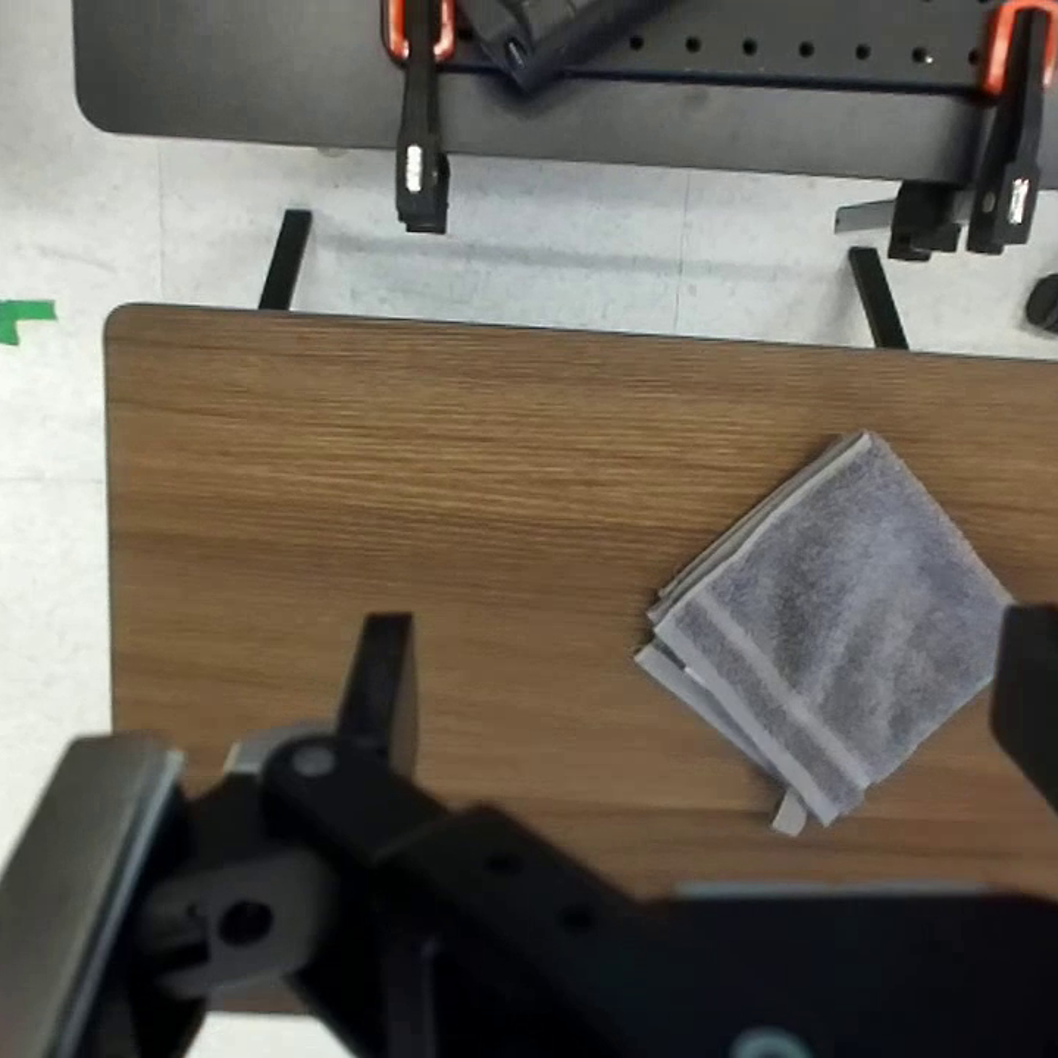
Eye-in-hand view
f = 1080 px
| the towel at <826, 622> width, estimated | 0.17 m. |
